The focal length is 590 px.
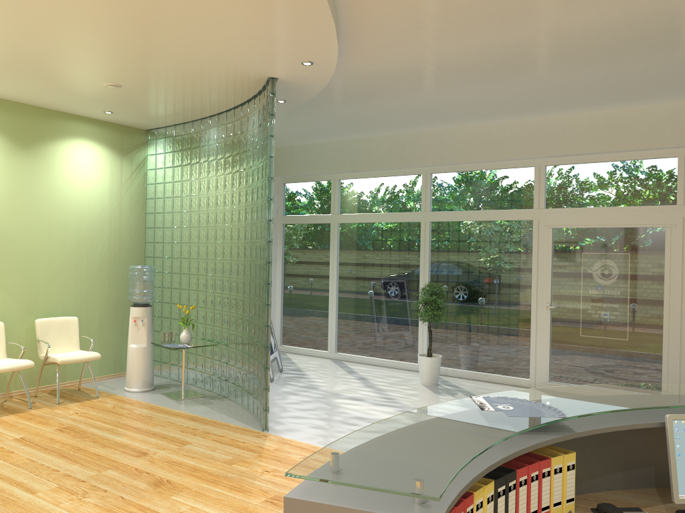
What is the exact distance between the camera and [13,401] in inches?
256

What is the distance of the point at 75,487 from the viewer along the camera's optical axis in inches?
166

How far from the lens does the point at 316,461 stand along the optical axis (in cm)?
159

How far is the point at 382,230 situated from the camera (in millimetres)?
9096

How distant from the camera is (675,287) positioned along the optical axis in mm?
6813

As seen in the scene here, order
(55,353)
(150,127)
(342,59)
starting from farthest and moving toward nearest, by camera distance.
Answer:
(150,127)
(55,353)
(342,59)

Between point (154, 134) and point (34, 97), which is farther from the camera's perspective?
point (154, 134)

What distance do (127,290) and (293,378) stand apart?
8.27 ft

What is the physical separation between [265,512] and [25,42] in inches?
160

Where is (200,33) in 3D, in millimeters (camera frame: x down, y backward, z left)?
(-1695, -4494, 1077)

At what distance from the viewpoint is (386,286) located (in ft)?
29.7

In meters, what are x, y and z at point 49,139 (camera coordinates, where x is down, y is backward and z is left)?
(-1.39, -7.05, 3.49)

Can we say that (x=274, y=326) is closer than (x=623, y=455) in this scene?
No

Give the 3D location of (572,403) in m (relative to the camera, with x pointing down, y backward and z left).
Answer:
(0.57, -2.28, -0.89)

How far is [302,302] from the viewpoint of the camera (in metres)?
9.99

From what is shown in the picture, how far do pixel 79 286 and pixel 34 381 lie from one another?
1219 mm

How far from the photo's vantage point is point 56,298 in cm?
716

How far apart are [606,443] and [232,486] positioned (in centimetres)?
274

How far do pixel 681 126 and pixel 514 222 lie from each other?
86.9 inches

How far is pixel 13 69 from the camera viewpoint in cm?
552

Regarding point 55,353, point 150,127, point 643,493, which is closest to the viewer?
point 643,493

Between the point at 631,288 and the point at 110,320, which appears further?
the point at 110,320

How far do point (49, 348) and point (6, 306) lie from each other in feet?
2.41
